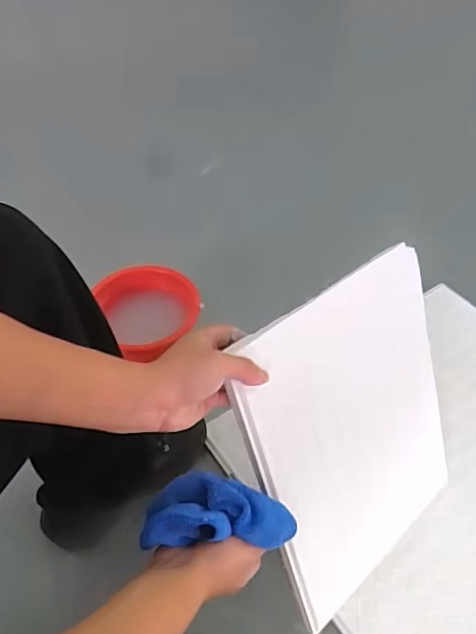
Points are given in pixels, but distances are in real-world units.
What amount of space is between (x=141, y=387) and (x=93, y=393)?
3.7 cm

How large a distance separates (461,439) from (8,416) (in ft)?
2.266

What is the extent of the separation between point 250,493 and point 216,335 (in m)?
0.152

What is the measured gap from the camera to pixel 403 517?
0.672 meters

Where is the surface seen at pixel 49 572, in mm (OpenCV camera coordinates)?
(-261, 356, 680)

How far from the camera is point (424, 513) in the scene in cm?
72.4

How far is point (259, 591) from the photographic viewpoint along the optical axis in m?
0.657

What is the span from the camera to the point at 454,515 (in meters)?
0.725

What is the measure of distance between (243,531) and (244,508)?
0.021 meters

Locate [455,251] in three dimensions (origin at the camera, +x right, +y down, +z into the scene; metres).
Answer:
(0.861, -0.256, 2.030)

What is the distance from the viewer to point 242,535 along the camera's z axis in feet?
1.478

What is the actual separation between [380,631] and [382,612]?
0.024 metres

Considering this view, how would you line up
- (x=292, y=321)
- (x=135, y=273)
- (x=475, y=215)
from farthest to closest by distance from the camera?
(x=475, y=215) > (x=135, y=273) > (x=292, y=321)

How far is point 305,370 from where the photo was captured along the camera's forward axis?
53.5 centimetres

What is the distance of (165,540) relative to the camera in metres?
0.431

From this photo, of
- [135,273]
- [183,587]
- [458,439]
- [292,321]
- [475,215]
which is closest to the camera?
[183,587]

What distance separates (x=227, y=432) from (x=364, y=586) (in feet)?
1.015

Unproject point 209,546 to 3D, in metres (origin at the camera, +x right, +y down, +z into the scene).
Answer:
(-0.026, 0.204, 0.436)

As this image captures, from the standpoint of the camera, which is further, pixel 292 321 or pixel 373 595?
pixel 373 595

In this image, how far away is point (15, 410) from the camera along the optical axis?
0.382 meters

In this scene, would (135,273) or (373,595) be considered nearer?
(373,595)

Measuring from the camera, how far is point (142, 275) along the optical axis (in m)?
0.924

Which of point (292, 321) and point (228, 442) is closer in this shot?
point (292, 321)
